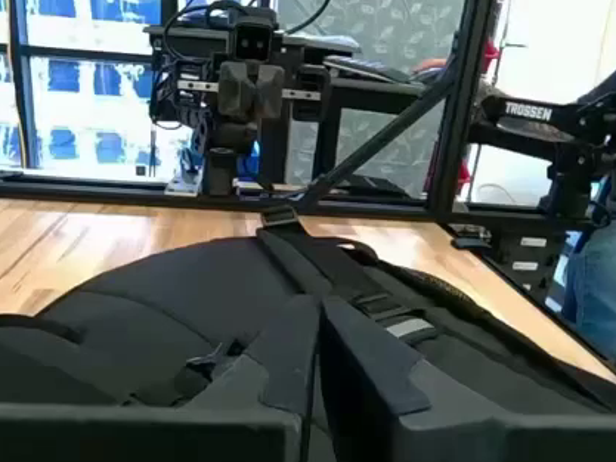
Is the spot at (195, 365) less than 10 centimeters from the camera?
no
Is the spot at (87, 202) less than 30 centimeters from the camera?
no
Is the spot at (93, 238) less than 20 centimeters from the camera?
no
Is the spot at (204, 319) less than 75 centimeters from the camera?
yes
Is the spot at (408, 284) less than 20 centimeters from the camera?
no
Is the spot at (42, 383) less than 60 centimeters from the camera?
yes
